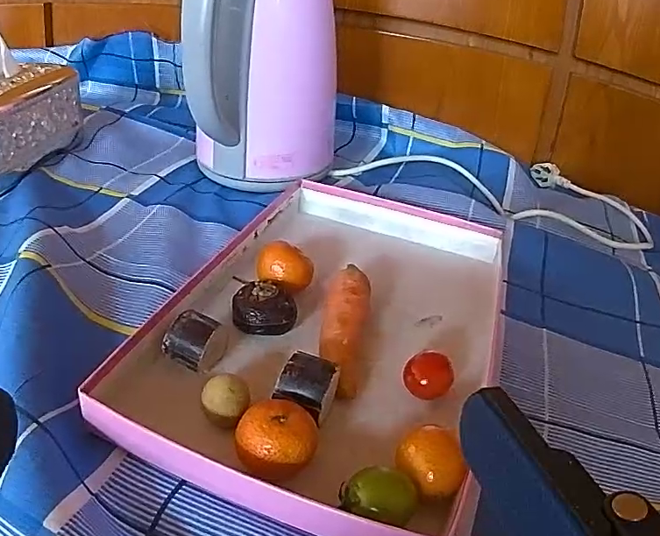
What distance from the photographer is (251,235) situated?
399 millimetres

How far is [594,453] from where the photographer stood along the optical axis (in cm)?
28.7

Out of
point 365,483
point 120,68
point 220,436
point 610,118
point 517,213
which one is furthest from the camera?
point 120,68

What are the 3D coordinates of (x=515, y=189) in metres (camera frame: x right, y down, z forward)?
(0.215, -0.086, 0.589)

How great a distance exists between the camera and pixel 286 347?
329 millimetres

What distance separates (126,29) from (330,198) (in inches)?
18.84

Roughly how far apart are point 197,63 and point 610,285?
408 millimetres

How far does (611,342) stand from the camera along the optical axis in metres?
0.39

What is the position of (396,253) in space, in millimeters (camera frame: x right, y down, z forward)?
(54, -11, 437)

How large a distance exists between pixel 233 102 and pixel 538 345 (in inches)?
12.69

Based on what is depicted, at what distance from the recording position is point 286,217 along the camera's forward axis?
1.489 ft

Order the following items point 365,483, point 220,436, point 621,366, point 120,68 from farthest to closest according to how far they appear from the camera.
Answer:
point 120,68, point 621,366, point 220,436, point 365,483

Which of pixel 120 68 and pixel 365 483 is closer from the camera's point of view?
pixel 365 483

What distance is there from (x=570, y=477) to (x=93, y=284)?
347mm

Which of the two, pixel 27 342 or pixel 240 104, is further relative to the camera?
pixel 240 104

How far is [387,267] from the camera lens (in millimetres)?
419

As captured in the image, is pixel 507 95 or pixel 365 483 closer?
pixel 365 483

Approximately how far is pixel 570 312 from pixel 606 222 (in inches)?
7.65

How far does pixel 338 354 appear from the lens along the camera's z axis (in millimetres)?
305

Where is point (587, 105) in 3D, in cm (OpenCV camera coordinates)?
(32.7, -19.1, 59.3)

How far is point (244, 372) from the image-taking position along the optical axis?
0.30 m

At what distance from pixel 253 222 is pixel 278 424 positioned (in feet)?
0.65

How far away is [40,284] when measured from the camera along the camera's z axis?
311 mm
